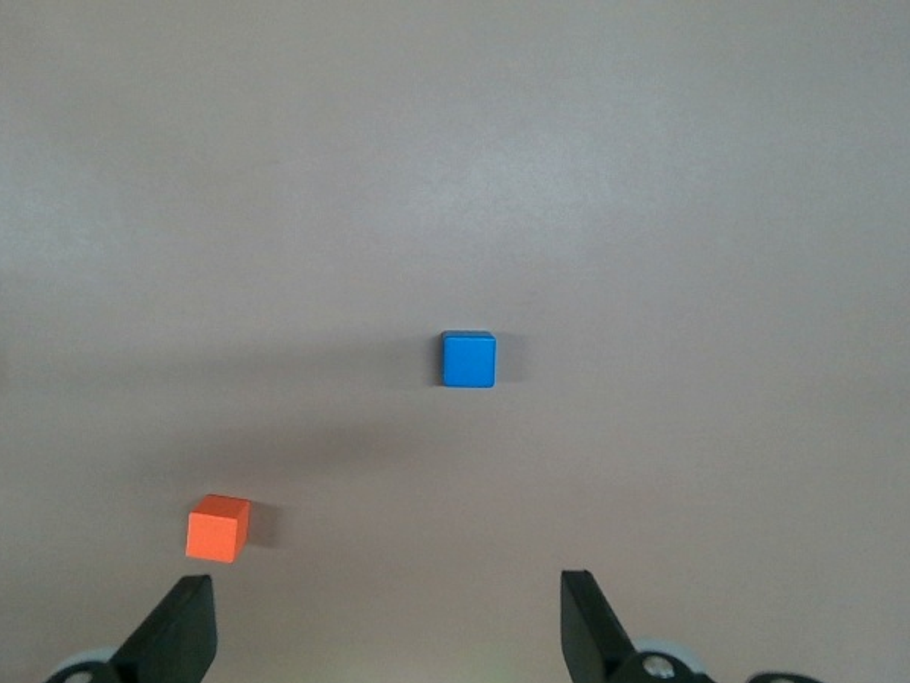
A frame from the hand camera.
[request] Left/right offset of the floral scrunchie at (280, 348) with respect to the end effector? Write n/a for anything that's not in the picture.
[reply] n/a
[request] Please state the horizontal and vertical adjustment that aligns the gripper's axis with the blue block at (467, 361). Write n/a for anything that's not in the picture.
[reply] Right: 5.4 cm, up: 1.9 cm.
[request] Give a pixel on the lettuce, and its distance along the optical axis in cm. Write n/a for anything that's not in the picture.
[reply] n/a
